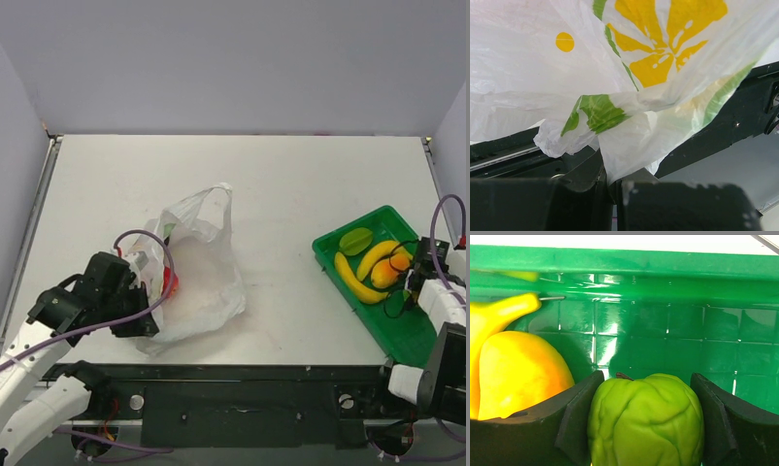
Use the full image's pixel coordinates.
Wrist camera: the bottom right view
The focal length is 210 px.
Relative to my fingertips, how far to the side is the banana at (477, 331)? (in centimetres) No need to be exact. Should be 11 centimeters to the left.
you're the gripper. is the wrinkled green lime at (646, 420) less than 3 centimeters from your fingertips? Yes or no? No.
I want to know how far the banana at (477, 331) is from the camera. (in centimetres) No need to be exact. It's roughly 14 centimeters from the lens.
